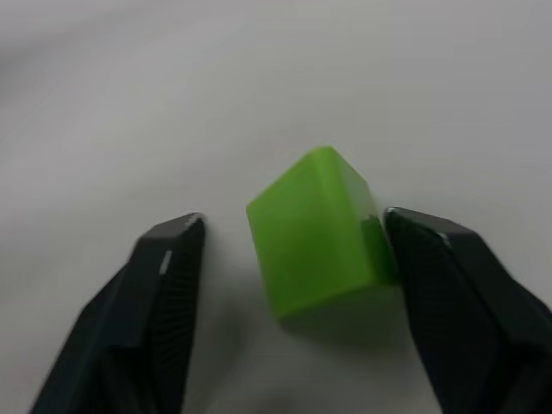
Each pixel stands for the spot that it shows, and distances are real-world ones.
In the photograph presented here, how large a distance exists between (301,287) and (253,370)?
0.021 meters

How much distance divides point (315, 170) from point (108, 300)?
50 mm

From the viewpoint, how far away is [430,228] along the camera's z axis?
7.9 cm

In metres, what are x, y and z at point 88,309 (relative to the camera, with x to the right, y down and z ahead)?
(-0.032, 0.017, 0.066)

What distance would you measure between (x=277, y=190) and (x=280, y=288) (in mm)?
25

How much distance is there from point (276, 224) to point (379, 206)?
0.029 metres

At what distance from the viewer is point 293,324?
92 millimetres

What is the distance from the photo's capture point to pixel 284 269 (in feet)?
0.302

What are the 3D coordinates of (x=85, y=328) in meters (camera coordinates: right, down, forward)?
(-0.031, 0.020, 0.064)

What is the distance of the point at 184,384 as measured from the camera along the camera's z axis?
0.076 m

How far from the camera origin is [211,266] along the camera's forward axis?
0.097 m

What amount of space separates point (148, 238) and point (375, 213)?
0.058 m

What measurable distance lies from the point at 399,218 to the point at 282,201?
28mm

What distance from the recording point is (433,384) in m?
0.077

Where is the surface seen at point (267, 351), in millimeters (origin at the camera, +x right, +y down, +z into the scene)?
(-2, 32, 89)

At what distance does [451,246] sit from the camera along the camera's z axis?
71 mm

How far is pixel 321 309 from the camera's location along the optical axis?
0.296 ft

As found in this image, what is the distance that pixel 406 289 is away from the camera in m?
0.088
